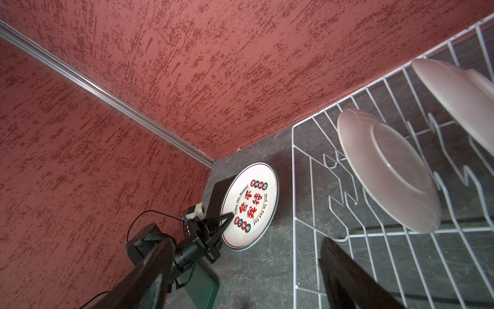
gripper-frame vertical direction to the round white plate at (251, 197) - Down
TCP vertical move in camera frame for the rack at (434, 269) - Down
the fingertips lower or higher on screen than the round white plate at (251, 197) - Lower
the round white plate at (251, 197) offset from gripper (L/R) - Right: 0.02 m
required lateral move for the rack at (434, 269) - Right
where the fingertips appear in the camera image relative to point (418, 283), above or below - Above
